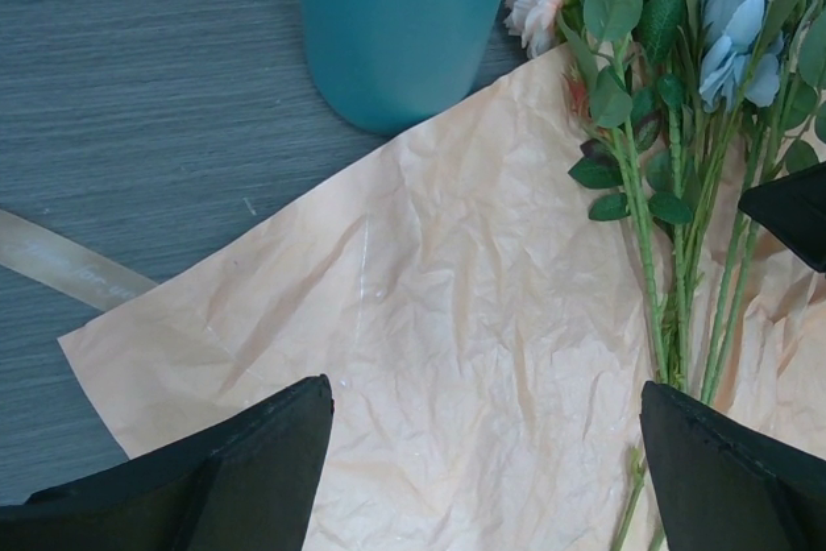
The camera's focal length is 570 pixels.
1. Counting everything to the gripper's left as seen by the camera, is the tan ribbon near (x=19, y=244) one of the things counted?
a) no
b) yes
b
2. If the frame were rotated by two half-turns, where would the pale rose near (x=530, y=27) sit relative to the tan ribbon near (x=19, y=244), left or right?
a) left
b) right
b
